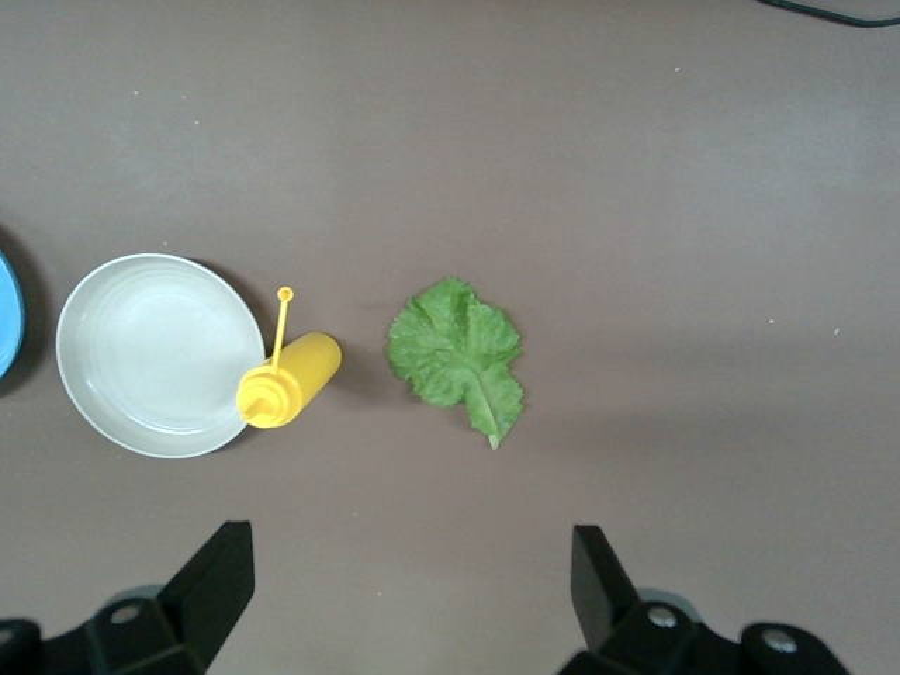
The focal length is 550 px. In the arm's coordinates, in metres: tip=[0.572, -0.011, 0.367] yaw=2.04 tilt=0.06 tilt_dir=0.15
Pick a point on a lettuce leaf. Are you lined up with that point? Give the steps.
Lettuce leaf: pixel (452, 343)
Where the gripper would land: (444, 339)
Error right in the image ≈ 0.007 m
Error up in the image ≈ -0.005 m
Image right, in the arm's axes = (cos(yaw), sin(yaw)) = (cos(2.04), sin(2.04)) = (-0.452, 0.892)
Image up, in the arm's axes = (-sin(yaw), cos(yaw)) = (-0.892, -0.452)
Move = error right * image right + error up * image up = 0.007 * (-0.452, 0.892) + (-0.005) * (-0.892, -0.452) = (0.001, 0.009) m
Goal = tip + move = (0.572, -0.011) + (0.001, 0.009) = (0.573, -0.002) m
Distance to move = sqrt(0.001^2 + 0.009^2) = 0.009 m
Lined up (within 0.02 m)? 0.009 < 0.02, so yes
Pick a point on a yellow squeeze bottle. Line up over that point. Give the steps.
Yellow squeeze bottle: pixel (276, 390)
Where the gripper would land: (444, 339)
Error right in the image ≈ -0.116 m
Error up in the image ≈ -0.012 m
Image right, in the arm's axes = (cos(yaw), sin(yaw)) = (cos(2.04), sin(2.04)) = (-0.452, 0.892)
Image up, in the arm's axes = (-sin(yaw), cos(yaw)) = (-0.892, -0.452)
Move = error right * image right + error up * image up = -0.116 * (-0.452, 0.892) + (-0.012) * (-0.892, -0.452) = (0.063, -0.098) m
Goal = tip + move = (0.572, -0.011) + (0.063, -0.098) = (0.635, -0.109) m
Distance to move = sqrt(0.063^2 + (-0.098)^2) = 0.117 m
Lined up before the move (within 0.02 m)? 0.117 >= 0.02, so no
